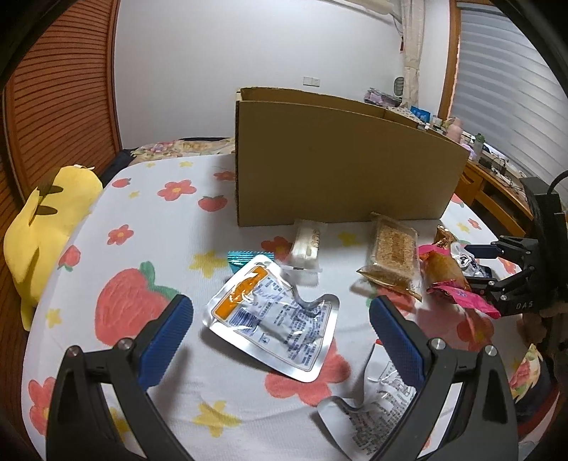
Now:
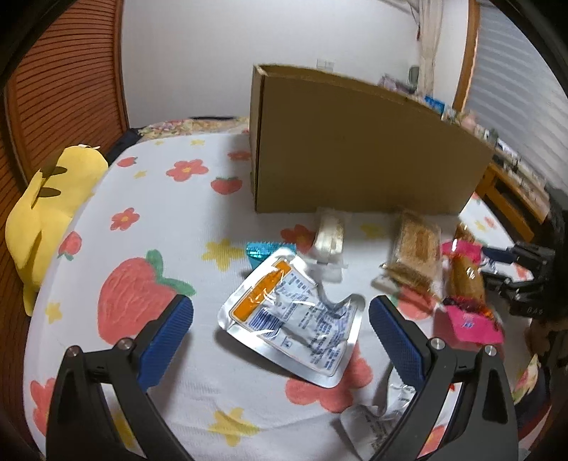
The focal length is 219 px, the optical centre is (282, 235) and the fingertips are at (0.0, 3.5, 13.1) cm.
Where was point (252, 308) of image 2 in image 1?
[232, 307]
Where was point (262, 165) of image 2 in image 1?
[242, 185]
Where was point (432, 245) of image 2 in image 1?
[409, 247]
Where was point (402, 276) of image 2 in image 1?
[379, 278]
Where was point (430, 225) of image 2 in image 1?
[406, 229]
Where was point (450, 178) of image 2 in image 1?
[424, 184]
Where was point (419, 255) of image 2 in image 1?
[396, 258]
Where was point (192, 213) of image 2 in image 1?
[181, 229]
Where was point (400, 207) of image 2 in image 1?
[375, 215]
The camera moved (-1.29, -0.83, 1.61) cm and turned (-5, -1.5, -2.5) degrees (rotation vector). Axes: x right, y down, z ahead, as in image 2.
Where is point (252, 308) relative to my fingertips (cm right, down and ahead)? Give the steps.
Match in image 1: (232, 307)
Lens distortion: small
Corrected for the turn = (232, 307) rotated by (5, 1.5, 2.5) degrees = (237, 284)
Disparity in y = 284 - 308 = -24 px
Pixels from centre = 284 - 235 = 49 px
Depth = (focal length × move down - pixels from centre × move ahead) / disparity = (219 × (-0.83) - 49 × 1.61) / (-24) = (-181.77 - 78.89) / (-24) = -260.66 / (-24) = 10.9 cm
Right of the camera ≈ -1.5 cm
Down from the camera ≈ 3.8 cm
Offset = (right, down, depth) - fingertips = (-1.5, 3.8, 10.9) - (0.0, 3.5, 13.1) = (-1.5, 0.3, -2.2) cm
Would closing now pinch that exact spot? yes
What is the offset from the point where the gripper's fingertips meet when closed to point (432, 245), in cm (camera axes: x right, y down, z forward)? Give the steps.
Match in image 1: (409, 247)
Lens distortion: too large to triangulate
Depth by eye ≈ 17.1 cm
Right of the camera ≈ 14.2 cm
Down from the camera ≈ 1.0 cm
Offset = (right, down, depth) - fingertips = (14.2, 1.0, 17.1) - (0.0, 3.5, 13.1) = (14.2, -2.5, 4.0) cm
Would closing now pinch that exact spot? no
